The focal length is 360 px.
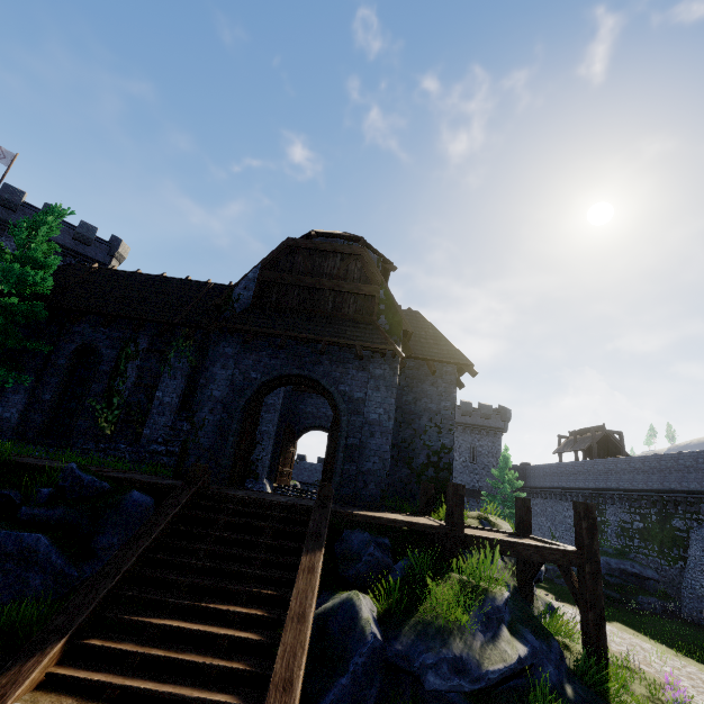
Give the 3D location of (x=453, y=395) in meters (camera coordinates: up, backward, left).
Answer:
(-1.80, -14.91, -4.21)

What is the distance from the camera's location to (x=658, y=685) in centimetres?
1180

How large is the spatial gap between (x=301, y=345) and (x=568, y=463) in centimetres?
3757

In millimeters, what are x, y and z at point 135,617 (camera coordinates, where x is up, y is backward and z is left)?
(-3725, -5026, 3028)

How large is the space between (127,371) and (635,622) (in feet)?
95.3

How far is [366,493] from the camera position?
35.1ft

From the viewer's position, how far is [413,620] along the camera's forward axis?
582 centimetres

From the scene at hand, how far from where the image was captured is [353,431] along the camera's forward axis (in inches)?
447

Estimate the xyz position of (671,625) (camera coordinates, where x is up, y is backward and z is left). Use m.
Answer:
(-15.38, -20.34, -17.95)

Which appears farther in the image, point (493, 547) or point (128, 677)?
point (493, 547)

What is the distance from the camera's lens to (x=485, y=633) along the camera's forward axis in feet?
18.8

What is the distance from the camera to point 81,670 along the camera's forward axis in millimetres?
4364

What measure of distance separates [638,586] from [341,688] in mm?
29027

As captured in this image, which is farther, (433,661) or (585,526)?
(585,526)

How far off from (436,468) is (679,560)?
2446 centimetres

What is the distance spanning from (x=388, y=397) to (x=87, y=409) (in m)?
12.1

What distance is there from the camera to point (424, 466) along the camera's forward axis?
13.9 m

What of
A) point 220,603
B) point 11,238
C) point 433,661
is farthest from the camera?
point 11,238

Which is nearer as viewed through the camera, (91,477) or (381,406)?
(91,477)

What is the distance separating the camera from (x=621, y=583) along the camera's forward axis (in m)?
24.8

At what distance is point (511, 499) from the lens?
35.3 metres

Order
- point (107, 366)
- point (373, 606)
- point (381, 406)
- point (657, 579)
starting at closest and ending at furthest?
point (373, 606), point (381, 406), point (107, 366), point (657, 579)

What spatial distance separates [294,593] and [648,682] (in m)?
14.3
